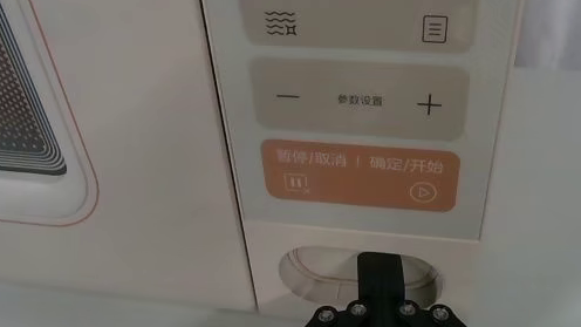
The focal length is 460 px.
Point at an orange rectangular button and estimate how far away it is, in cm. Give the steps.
Location: (355, 175)
Edge pixels: (263, 167), (457, 182)
Apparent size = √((457 - 263)² + (182 - 167)²) = 195 px
Real size ≈ 5.9 cm
Depth = focal length · real size / apparent size = 460 · 5.9 / 195 = 13.9 cm
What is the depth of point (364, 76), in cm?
12.2
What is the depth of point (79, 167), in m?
0.158
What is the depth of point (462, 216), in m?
0.142
